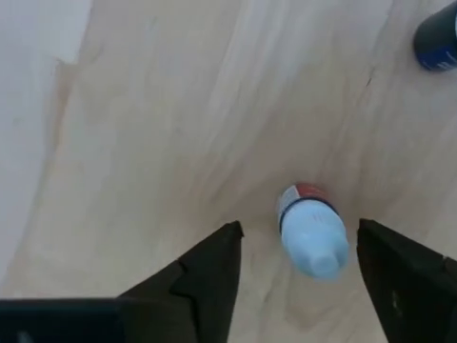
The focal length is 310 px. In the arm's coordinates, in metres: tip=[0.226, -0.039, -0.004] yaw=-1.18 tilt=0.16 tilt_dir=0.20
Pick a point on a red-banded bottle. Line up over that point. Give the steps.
Red-banded bottle: at (312, 230)
Going straight down, the gripper lands at: (296, 228)
Offset right in the image ~ 0.001 m
Offset up in the image ~ 0.009 m
Image right, in the arm's axes = (cos(yaw), sin(yaw)) = (cos(-1.18), sin(-1.18)) = (0.381, -0.925)
Image up, in the arm's axes = (-sin(yaw), cos(yaw)) = (0.925, 0.381)
Move = offset right * image right + offset up * image up = 0.001 * (0.381, -0.925) + 0.009 * (0.925, 0.381) = (0.009, 0.003) m
New position = tip + move = (0.226, -0.039) + (0.009, 0.003) = (0.235, -0.036) m
Length of the move = sqrt(0.009**2 + 0.003**2) = 0.009 m
Lined up already (within 0.02 m)? 0.009 < 0.02, so yes
